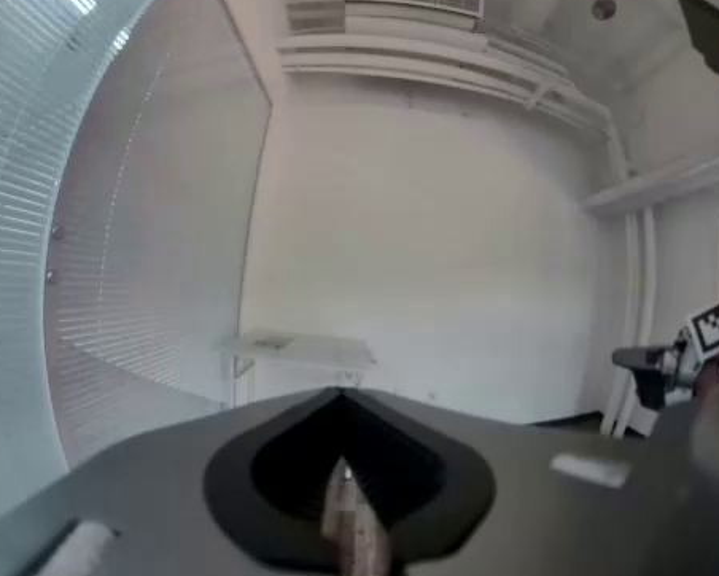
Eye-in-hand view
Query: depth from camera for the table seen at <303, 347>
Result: 1.24m
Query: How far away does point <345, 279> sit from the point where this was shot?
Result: 1.51m
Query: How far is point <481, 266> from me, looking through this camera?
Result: 1.49m
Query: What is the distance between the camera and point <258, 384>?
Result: 1.46m
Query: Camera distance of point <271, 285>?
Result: 1.52m
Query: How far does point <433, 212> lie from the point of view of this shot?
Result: 1.52m
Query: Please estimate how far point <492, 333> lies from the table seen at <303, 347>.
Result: 1.18m
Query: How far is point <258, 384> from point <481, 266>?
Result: 1.66m
